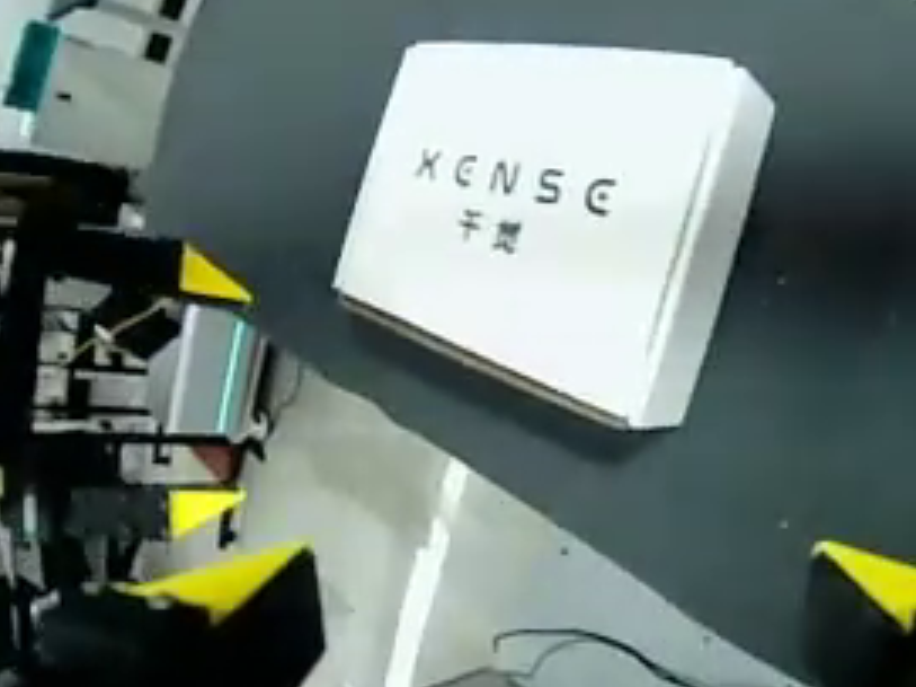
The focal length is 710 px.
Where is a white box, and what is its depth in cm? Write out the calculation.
Position in the image: (552, 204)
Edges: (502, 374), (597, 49)
Size in pixels = sqrt((597 - 502)^2 + (374 - 49)^2) = 339 px
Real size ≈ 14.8 cm
Depth = focal length * real size / size in pixels = 710 * 14.8 / 339 = 31.0 cm
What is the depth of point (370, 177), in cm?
38.2
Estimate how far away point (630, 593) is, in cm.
100.9
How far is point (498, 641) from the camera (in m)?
1.140
